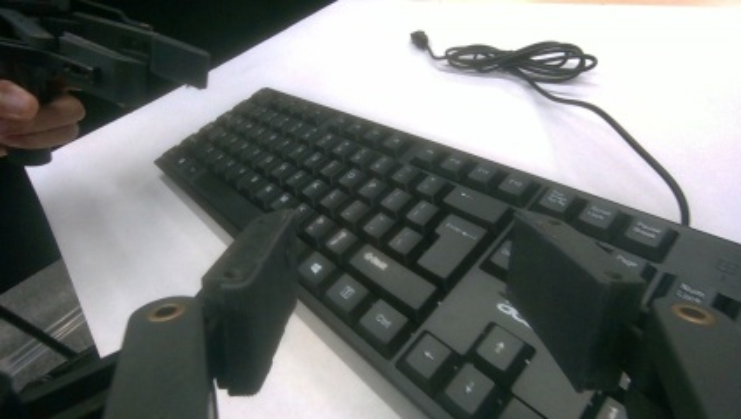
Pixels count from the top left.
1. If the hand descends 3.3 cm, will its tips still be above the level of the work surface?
Yep
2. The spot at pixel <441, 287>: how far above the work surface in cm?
1.7 cm
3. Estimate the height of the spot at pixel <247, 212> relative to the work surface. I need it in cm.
1.7 cm
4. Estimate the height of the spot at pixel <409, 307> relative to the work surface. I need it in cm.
1.9 cm
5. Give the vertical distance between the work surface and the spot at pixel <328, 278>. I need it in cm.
1.8 cm
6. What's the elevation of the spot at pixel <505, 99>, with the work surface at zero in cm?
0.0 cm
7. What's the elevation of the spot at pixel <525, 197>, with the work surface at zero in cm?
2.0 cm
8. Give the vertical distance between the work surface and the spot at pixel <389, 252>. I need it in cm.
1.6 cm
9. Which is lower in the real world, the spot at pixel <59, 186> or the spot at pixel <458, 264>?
The spot at pixel <59, 186>
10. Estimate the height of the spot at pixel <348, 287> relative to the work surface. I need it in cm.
1.9 cm
